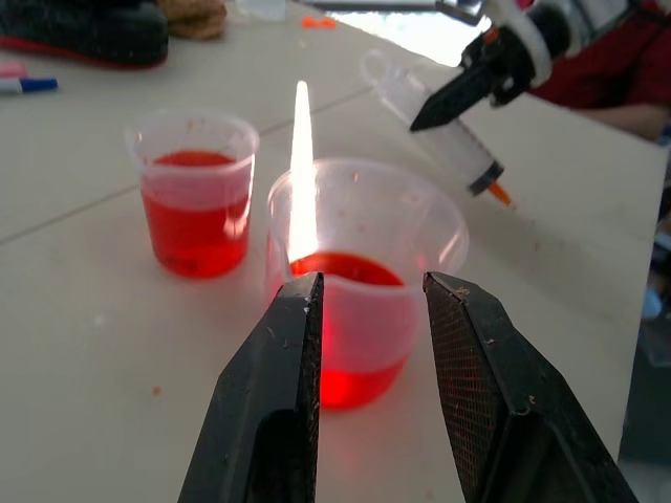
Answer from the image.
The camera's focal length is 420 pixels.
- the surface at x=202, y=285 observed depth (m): 0.274
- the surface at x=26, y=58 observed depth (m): 0.474
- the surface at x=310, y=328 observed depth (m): 0.076
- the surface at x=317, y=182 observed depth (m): 0.228
